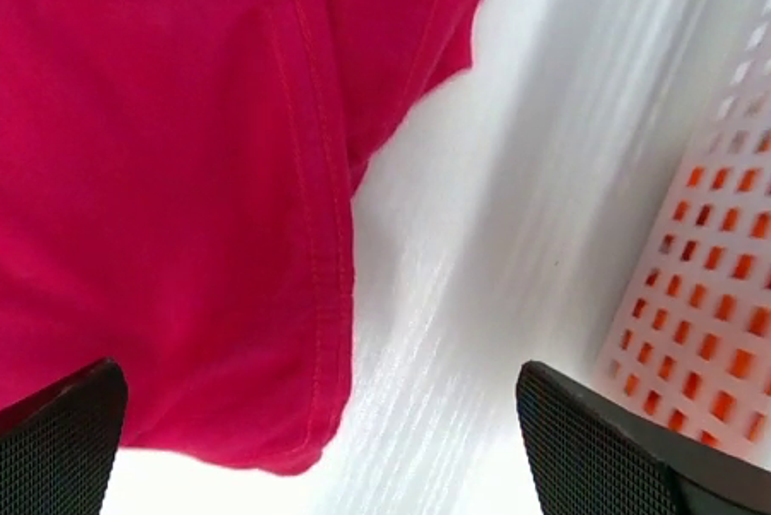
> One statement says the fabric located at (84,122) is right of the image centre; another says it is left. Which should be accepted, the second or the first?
the second
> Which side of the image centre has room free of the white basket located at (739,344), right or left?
left
